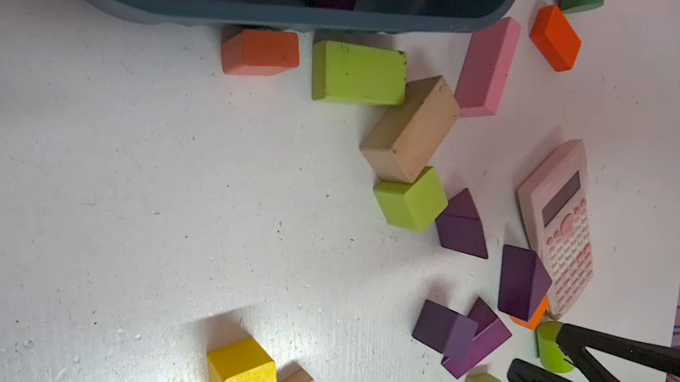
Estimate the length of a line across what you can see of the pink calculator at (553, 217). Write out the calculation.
Physical span ≈ 15.0 cm
Edges: (550, 155), (559, 316)
Span in pixels = √((559 − 550)² + (316 − 155)²) = 161 px
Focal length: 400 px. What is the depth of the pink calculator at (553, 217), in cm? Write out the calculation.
Distance from the camera = focal length × physical span ÷ span in pixels = 400 × 15.0 ÷ 161 = 37.3 cm
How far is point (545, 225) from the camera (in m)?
0.34
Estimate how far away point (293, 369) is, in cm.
25.5
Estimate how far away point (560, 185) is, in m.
0.34
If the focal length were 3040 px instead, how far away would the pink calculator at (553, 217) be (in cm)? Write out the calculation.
Distance from the camera = focal length × physical span ÷ span in pixels = 3040 × 15.0 ÷ 161 = 283.2 cm
